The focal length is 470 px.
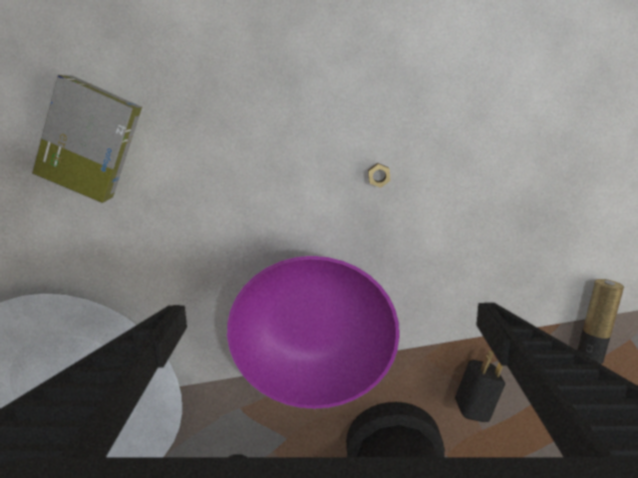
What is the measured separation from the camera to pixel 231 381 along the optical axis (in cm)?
43.5

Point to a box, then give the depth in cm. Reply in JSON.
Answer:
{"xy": [86, 138], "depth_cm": 34.4}

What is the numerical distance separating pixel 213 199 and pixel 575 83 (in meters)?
0.286

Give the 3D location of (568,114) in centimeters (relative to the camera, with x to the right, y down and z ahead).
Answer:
(18.7, -9.4, 35.5)

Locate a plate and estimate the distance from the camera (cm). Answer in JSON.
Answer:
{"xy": [65, 339], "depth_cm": 41.7}

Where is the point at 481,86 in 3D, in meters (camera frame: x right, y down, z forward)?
(0.120, -0.113, 0.349)

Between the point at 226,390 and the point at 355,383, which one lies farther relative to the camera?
the point at 226,390

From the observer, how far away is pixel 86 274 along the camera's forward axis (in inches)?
15.80

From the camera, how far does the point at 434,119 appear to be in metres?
0.357

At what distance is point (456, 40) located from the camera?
0.339 m

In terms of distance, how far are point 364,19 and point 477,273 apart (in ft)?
0.716

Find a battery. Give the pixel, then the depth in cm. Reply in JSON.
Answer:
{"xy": [600, 319], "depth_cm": 38.7}

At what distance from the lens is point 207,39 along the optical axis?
0.341 metres

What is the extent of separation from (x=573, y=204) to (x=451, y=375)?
18.0cm

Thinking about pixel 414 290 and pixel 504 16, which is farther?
pixel 414 290

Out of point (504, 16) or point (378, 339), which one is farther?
point (378, 339)

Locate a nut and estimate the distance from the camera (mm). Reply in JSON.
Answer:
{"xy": [384, 179], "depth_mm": 366}

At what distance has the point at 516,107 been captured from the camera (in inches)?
13.91

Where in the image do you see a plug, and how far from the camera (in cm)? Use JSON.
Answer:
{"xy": [479, 389], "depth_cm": 39.6}

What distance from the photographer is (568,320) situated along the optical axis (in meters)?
0.409

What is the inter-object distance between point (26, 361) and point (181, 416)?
14.6cm

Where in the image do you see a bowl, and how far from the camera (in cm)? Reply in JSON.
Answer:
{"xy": [313, 332], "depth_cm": 41.1}

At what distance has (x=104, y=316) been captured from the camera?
0.399 meters
